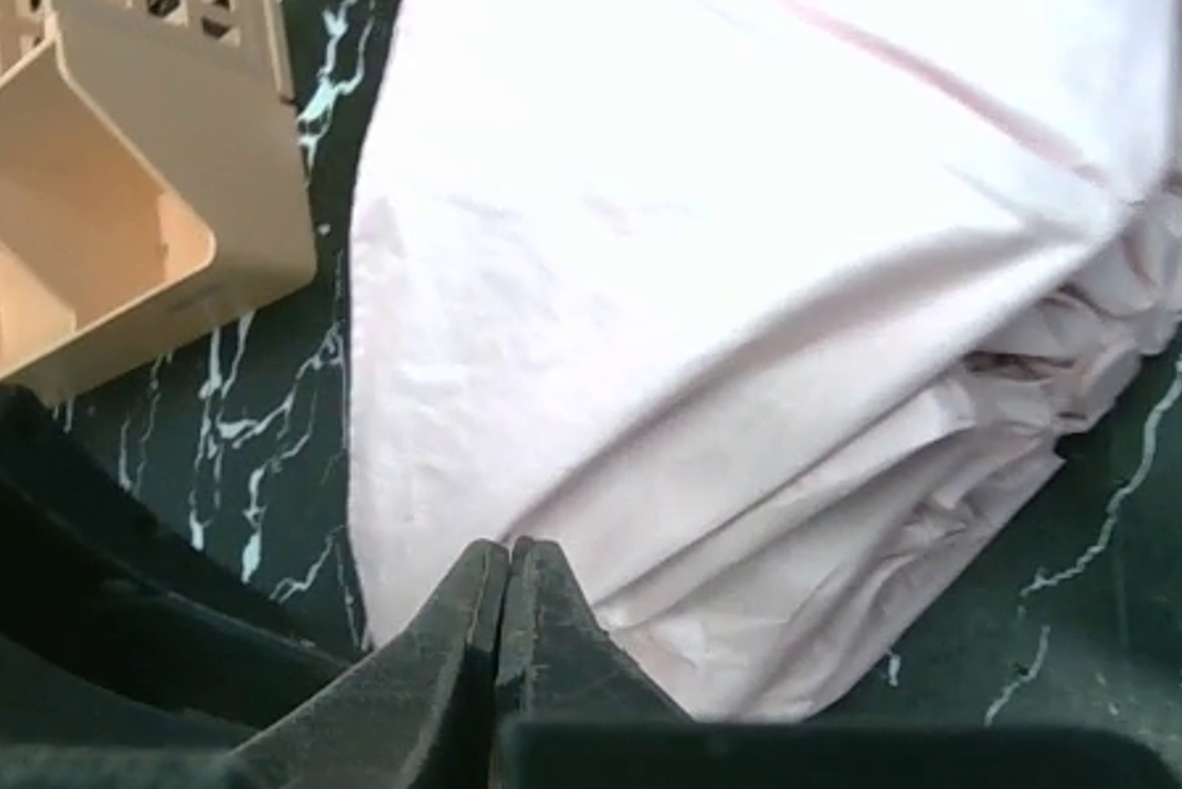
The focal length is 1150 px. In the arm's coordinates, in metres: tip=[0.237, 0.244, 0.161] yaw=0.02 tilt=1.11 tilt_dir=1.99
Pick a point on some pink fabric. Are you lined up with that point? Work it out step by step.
Pink fabric: pixel (832, 154)
Where the gripper would land if lowered vertically: (767, 553)
Gap right in the image: about 0.025 m
Gap up in the image: about 0.064 m
Image right, in the arm's axes = (cos(yaw), sin(yaw)) = (cos(0.02), sin(0.02)) = (1.000, 0.020)
Image up, in the arm's axes = (-sin(yaw), cos(yaw)) = (-0.020, 1.000)
Move = gap right * image right + gap up * image up = 0.025 * (1.000, 0.020) + 0.064 * (-0.020, 1.000) = (0.024, 0.065) m
New position = tip + move = (0.237, 0.244) + (0.024, 0.065) = (0.261, 0.309) m
Distance to move = sqrt(0.024^2 + 0.065^2) = 0.069 m
Lined up (within 0.02 m)? 0.069 >= 0.02, so no
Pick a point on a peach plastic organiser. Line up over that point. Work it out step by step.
Peach plastic organiser: pixel (56, 180)
Where the gripper would land if lowered vertically: (767, 553)
Gap right in the image: about -0.279 m
Gap up in the image: about 0.129 m
Image right, in the arm's axes = (cos(yaw), sin(yaw)) = (cos(0.02), sin(0.02)) = (1.000, 0.020)
Image up, in the arm's axes = (-sin(yaw), cos(yaw)) = (-0.020, 1.000)
Move = gap right * image right + gap up * image up = -0.279 * (1.000, 0.020) + 0.129 * (-0.020, 1.000) = (-0.282, 0.123) m
New position = tip + move = (0.237, 0.244) + (-0.282, 0.123) = (-0.045, 0.367) m
Distance to move = sqrt((-0.282)^2 + 0.123^2) = 0.308 m
Already lined up (within 0.02 m)? 0.308 >= 0.02, so no
